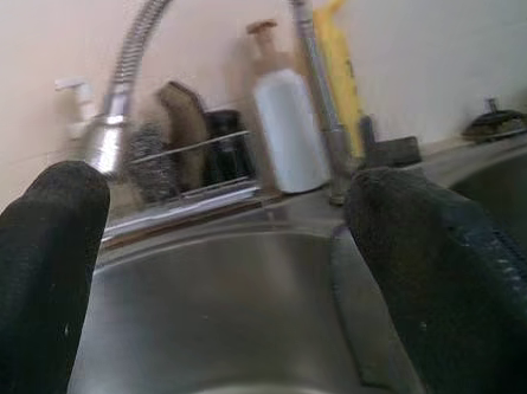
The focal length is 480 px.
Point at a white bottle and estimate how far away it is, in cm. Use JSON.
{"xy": [282, 96], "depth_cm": 50.6}
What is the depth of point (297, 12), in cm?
44.4
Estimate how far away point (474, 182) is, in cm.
45.6
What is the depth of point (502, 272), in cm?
6.1
